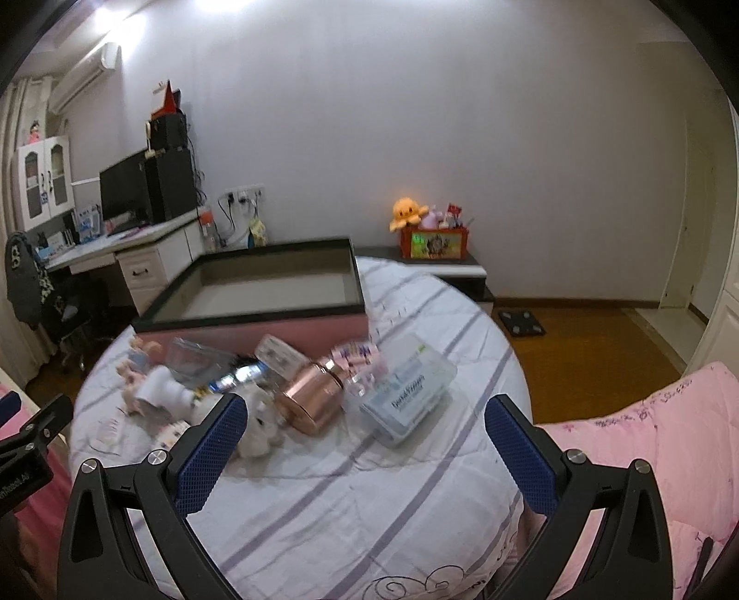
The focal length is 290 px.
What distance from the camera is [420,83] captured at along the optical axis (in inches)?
42.08

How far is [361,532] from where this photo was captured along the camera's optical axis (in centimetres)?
14.2

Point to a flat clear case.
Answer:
[408,393]

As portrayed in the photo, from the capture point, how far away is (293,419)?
0.698 ft

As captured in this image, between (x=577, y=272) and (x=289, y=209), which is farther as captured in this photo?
(x=577, y=272)

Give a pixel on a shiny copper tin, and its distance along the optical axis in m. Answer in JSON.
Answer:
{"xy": [314, 397], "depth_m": 0.207}

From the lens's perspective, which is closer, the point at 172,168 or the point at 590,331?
the point at 172,168

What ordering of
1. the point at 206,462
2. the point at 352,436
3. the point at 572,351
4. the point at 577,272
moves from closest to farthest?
the point at 206,462 < the point at 352,436 < the point at 572,351 < the point at 577,272

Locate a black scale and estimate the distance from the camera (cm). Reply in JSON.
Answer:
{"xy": [523, 323], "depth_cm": 152.7}

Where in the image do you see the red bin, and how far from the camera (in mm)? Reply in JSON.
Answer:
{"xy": [433, 243], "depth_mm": 1316}

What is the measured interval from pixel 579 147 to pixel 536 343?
4.164 feet

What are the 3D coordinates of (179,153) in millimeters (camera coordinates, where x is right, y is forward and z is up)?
(-959, 1075, 853)

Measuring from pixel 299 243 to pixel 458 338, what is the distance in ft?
1.002

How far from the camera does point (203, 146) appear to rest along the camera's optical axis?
1.209 meters

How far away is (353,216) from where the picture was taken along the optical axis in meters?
1.462

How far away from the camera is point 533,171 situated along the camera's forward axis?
126.9 cm

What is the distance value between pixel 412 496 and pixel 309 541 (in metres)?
0.075

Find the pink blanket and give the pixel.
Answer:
(646, 443)

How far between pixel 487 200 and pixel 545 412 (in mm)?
1133

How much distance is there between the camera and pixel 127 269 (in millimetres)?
1020

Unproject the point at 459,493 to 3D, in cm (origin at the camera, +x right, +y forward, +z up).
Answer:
(6.5, 16.0, -12.1)

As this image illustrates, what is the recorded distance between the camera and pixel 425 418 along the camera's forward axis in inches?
8.73
